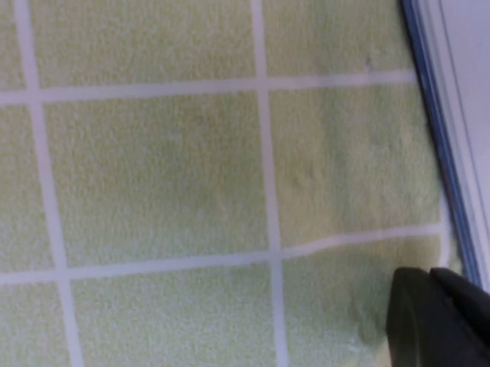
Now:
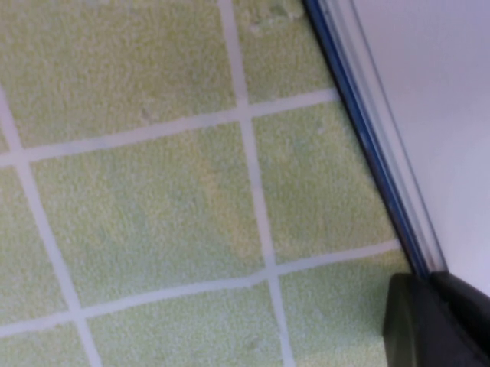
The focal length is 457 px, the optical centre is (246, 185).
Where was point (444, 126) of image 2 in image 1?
out of view
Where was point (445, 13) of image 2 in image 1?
out of view
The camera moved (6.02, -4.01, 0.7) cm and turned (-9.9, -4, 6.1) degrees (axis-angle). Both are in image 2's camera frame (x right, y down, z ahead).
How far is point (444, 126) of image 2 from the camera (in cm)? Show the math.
In image 1: out of view, so can't triangulate
Estimated depth: about 11.3 cm
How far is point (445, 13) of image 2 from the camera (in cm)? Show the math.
In image 1: out of view, so can't triangulate
Estimated depth: about 10.5 cm
